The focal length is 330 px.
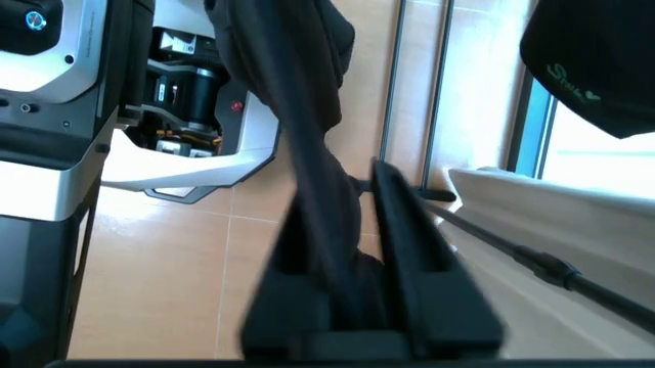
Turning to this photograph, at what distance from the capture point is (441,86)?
1.114 metres

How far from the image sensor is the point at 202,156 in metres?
0.974

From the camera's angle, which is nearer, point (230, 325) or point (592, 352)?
point (592, 352)

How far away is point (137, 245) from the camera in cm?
119.6

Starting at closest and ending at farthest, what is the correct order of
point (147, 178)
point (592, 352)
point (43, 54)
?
point (43, 54), point (592, 352), point (147, 178)

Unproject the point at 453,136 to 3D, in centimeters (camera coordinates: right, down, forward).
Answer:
(43.3, -16.9, 113.6)

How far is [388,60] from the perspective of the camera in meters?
1.105

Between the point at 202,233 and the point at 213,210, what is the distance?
98 mm

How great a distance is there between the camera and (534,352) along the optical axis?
0.712 m

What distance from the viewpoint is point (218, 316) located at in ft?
4.033

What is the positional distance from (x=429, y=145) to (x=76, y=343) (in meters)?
1.490

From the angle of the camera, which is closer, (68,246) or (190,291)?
(68,246)

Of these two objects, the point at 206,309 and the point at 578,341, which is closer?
the point at 578,341

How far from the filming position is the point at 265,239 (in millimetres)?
1193

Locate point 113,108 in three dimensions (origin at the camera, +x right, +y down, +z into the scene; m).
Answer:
(-0.237, -0.085, 0.359)

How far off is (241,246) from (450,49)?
3.268 ft

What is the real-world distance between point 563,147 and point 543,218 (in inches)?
23.00

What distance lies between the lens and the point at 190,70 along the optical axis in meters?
0.883

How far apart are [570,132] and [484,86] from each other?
34.6 centimetres

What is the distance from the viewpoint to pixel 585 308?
58.8 centimetres

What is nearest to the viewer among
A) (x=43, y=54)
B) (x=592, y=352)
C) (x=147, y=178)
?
(x=43, y=54)

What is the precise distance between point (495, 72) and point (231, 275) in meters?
1.167

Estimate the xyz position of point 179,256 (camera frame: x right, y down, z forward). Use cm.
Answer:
(-54.3, 25.8, 120.2)
